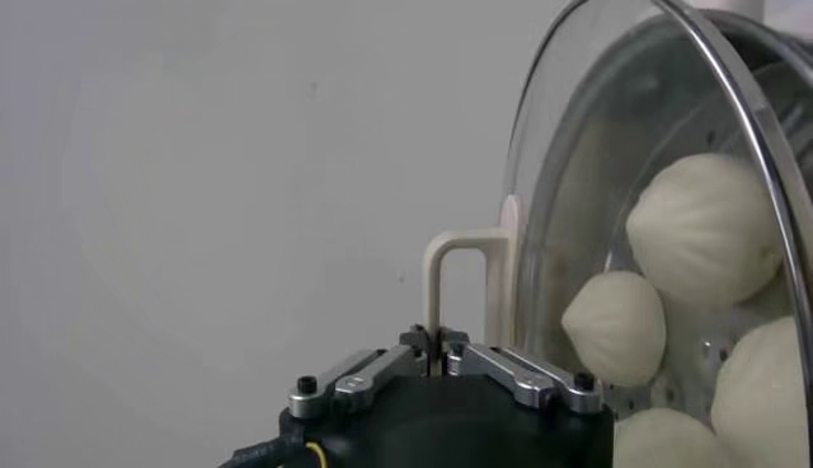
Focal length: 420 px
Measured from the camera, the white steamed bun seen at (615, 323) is 0.265 meters away.
